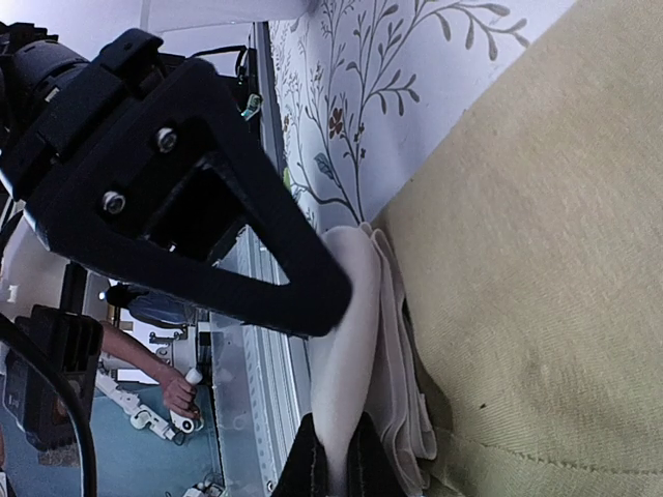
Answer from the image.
Q1. Which is the more distant of point (381, 325) and point (494, 289)? Answer in a sentence.
A1. Comparing point (494, 289) and point (381, 325), the more distant object is point (381, 325).

Q2. What is the depth value of point (232, 177)? Answer in a sentence.
A2. Along the camera's viewing axis, point (232, 177) is 8.7 centimetres out.

Q3. Find the distance between point (321, 298) and the camera. Answer in a sentence.
A3. Looking through the camera, point (321, 298) is about 8.8 centimetres away.

Q4. What's the camera depth reading for point (494, 68)? Answer in a sentence.
A4. Looking through the camera, point (494, 68) is about 7.4 centimetres away.

Q5. Which one is less deep in the scene, point (480, 378) or point (325, 123)? Answer in a sentence.
A5. Comparing point (480, 378) with point (325, 123), the nearer to the camera is point (480, 378).

Q6. Roughly how far is point (381, 325) from point (480, 378) in the actual scene? Answer in a sentence.
A6. From point (381, 325) to point (480, 378) it is 3.1 centimetres.

